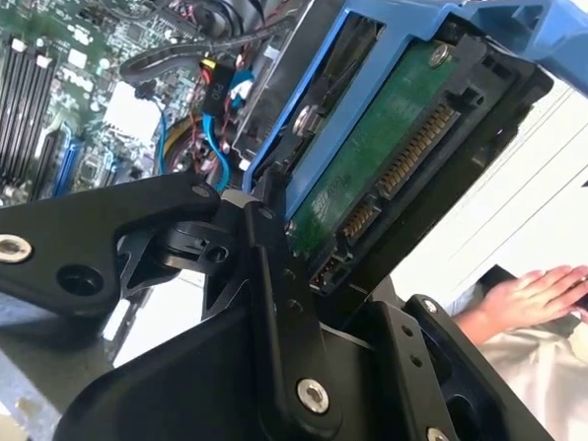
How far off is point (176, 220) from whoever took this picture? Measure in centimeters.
10.1 centimeters.
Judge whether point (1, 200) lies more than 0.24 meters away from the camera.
Yes.
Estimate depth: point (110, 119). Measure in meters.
0.359 meters.
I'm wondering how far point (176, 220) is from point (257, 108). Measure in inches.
5.8 inches.
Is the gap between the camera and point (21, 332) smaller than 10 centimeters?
Yes.
